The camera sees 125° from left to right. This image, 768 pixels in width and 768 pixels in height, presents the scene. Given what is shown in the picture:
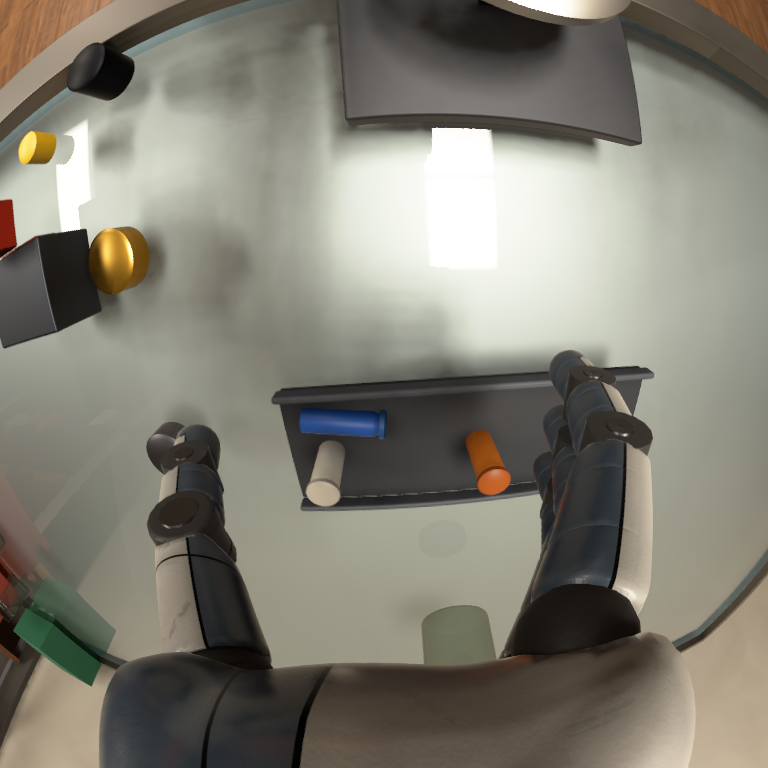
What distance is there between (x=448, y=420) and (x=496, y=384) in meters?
0.041

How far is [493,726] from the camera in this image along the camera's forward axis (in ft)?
0.063

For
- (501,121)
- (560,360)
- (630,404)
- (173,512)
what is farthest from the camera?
(630,404)

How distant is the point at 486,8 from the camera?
110mm

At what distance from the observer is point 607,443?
0.064m

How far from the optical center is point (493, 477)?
7.46 inches

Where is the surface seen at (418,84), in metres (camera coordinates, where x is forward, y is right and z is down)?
(0.136, 0.018, -0.155)

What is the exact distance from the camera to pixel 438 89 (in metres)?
0.137

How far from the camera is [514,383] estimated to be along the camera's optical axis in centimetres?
20.1

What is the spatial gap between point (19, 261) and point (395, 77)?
25.8 centimetres

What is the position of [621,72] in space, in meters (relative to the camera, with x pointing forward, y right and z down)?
(0.119, 0.145, -0.190)

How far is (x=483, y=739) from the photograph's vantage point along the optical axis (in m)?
0.018

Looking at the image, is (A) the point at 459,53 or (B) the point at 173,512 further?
(A) the point at 459,53

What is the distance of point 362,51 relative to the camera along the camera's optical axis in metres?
0.127

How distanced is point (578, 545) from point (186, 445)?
125 mm

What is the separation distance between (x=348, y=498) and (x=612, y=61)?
0.352 metres

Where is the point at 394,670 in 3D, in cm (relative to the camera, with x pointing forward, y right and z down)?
(3.1, 0.1, 3.3)

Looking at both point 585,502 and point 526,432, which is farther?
point 526,432

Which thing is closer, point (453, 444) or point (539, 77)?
point (539, 77)

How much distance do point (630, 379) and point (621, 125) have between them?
165 mm

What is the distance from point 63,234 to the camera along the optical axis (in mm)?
150

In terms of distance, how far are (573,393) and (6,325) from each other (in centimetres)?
34.4

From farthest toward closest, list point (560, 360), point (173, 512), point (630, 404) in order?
point (630, 404) → point (560, 360) → point (173, 512)
